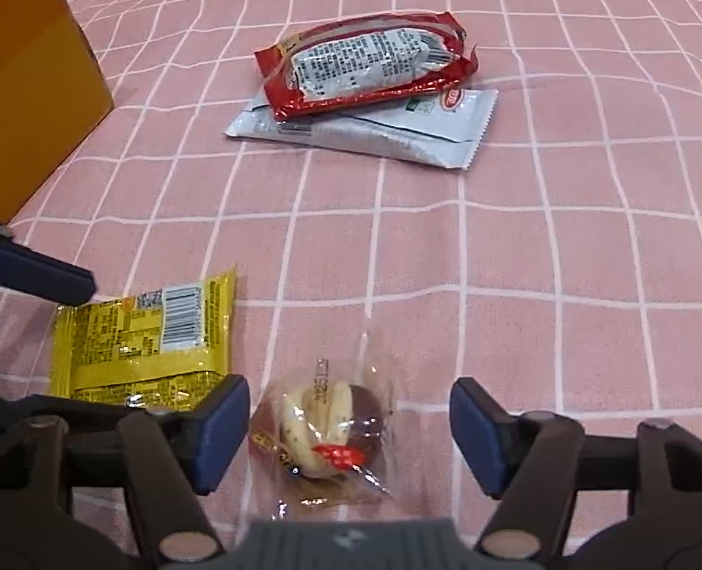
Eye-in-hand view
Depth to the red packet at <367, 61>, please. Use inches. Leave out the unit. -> 10
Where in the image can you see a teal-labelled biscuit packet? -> no teal-labelled biscuit packet visible
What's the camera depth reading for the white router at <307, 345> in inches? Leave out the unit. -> no white router in this image
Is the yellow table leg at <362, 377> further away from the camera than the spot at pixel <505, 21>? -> can't see any yellow table leg
